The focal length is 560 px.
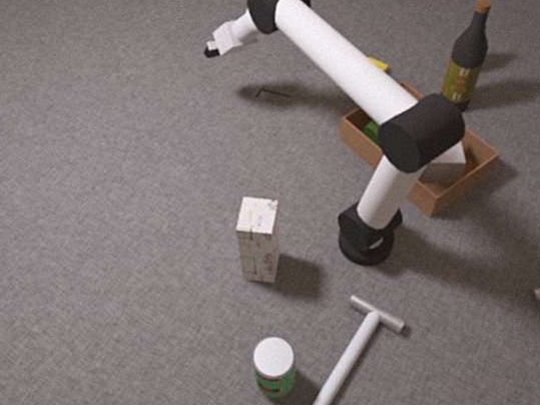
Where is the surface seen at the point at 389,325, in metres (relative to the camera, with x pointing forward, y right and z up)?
(1.087, 0.228, -0.235)

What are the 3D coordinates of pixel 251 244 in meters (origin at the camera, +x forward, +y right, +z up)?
(1.053, -0.034, -0.078)

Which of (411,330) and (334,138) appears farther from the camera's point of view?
(334,138)

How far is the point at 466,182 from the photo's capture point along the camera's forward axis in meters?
1.24

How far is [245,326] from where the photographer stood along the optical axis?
1.11 meters

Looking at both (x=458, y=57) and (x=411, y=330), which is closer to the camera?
(x=411, y=330)

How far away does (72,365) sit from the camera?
1.08 m

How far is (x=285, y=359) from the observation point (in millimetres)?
961

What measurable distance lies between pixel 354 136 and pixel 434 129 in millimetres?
520

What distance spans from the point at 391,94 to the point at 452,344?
50.9cm

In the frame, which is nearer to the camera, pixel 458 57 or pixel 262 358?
pixel 262 358

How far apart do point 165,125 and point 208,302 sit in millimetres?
512

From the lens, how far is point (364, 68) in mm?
915

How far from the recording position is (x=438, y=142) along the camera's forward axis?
0.82 metres

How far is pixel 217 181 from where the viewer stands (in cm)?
132.4

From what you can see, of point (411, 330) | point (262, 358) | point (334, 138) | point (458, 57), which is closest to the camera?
point (262, 358)

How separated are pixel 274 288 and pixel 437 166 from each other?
45.1cm

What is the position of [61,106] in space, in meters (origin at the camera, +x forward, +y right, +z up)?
(1.488, -0.554, 0.255)

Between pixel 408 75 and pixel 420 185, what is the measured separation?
1.421 ft

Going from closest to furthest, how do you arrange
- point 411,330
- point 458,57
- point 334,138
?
1. point 411,330
2. point 458,57
3. point 334,138

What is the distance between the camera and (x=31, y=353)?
1.10 metres

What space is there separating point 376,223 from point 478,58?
50.2 cm

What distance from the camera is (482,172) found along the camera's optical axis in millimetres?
1265
